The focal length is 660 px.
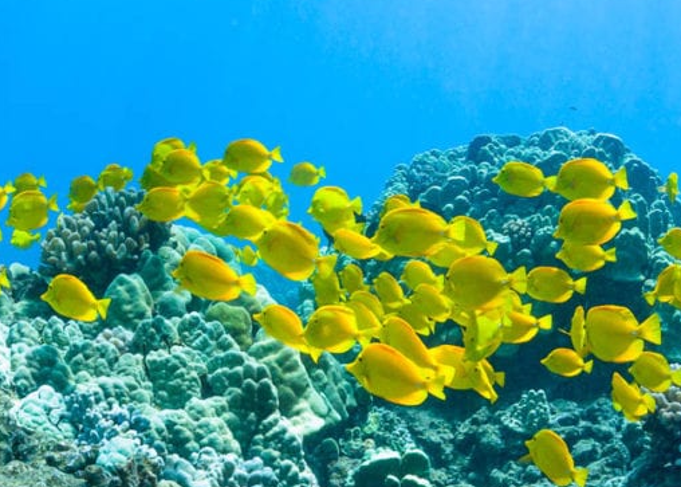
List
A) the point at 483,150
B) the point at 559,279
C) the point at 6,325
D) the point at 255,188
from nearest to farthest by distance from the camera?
the point at 559,279 → the point at 255,188 → the point at 6,325 → the point at 483,150

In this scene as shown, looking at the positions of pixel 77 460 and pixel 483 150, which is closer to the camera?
pixel 77 460

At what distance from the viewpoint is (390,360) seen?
3643 mm

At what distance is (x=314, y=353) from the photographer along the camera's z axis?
14.7 feet

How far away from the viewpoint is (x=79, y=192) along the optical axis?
625cm

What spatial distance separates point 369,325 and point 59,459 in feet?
7.66

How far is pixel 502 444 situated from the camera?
844 centimetres

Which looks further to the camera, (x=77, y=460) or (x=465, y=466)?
(x=465, y=466)

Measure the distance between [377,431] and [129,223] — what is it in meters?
4.26

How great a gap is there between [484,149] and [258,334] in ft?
25.9

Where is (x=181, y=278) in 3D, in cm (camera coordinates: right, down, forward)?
(-105, 23, 430)

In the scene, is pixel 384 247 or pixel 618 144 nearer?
pixel 384 247

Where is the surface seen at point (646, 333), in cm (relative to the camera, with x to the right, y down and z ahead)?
(197, 58, 432)

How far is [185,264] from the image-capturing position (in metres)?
4.29

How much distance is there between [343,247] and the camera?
4881 mm

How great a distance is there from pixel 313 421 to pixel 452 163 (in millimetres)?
8652

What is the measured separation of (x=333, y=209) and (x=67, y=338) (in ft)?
12.0

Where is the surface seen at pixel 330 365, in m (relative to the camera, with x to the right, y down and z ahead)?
(-0.13, 1.56, 8.38)

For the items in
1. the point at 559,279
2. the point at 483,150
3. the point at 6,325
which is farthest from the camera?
the point at 483,150

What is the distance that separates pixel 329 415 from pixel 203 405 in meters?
1.92

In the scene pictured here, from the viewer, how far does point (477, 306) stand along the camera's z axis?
13.5 feet

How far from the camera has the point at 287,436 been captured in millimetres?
6380

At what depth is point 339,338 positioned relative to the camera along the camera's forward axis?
404 centimetres
